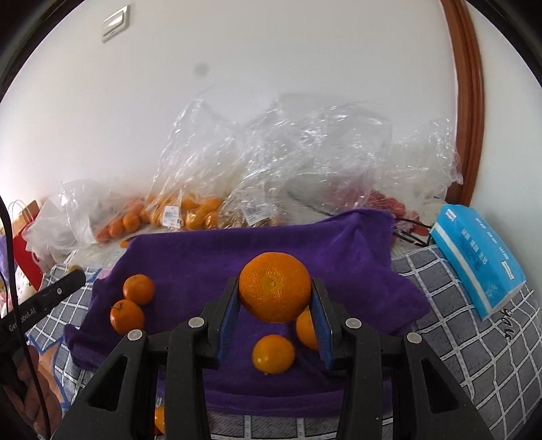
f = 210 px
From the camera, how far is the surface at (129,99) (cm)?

30.0

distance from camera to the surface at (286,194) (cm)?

28.5

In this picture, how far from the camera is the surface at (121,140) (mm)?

350

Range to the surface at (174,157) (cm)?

31.6

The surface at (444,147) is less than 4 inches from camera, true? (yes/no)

No

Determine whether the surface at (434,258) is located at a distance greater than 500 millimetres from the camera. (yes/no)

No

